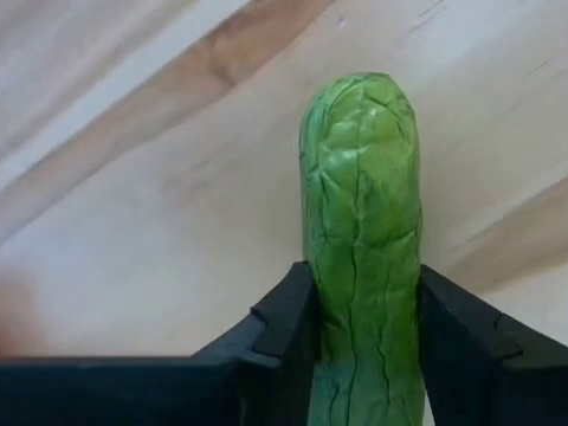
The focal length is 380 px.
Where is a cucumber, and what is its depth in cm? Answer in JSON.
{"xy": [360, 140], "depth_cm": 8.4}
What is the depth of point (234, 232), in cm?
12.3
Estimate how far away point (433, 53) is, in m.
0.109
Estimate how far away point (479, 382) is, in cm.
6.7
